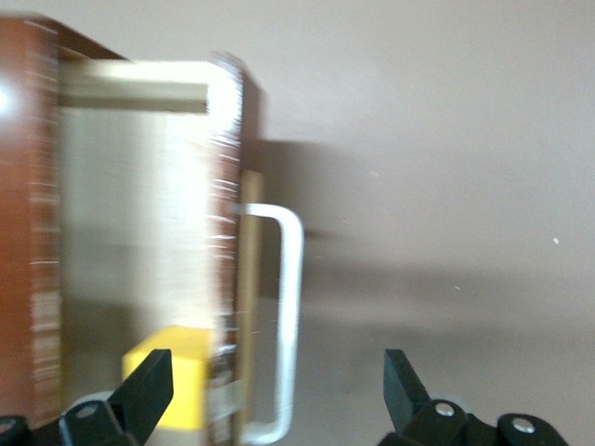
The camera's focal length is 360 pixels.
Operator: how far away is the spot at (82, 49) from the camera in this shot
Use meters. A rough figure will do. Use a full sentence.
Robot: The camera is separated from the spot at (82, 49) by 0.20 m.
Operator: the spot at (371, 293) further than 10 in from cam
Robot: yes
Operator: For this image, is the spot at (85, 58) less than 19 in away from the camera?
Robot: yes
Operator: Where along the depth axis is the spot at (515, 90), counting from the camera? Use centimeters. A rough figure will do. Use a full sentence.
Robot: The estimated depth of the spot at (515, 90) from the camera is 34 cm.
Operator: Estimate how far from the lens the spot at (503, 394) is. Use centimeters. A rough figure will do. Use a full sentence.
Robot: The camera is separated from the spot at (503, 394) by 37 cm.
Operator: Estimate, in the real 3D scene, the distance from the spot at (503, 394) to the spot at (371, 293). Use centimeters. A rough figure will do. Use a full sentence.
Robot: A string stretched from the spot at (503, 394) to the spot at (371, 293) would measure 17 cm.
